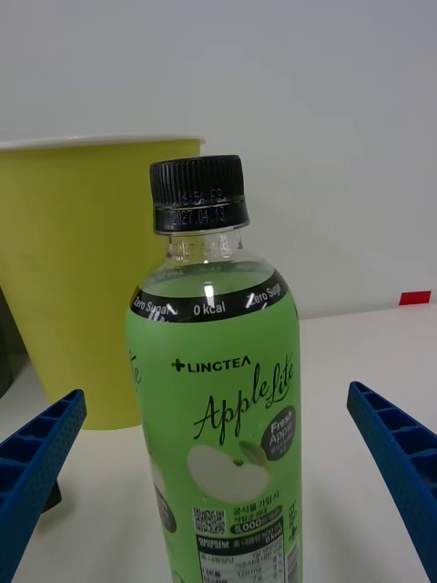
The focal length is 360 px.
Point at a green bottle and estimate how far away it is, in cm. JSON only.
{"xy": [214, 351], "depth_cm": 10.3}
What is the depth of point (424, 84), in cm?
40.0
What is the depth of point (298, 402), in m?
0.128
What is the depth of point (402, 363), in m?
0.365
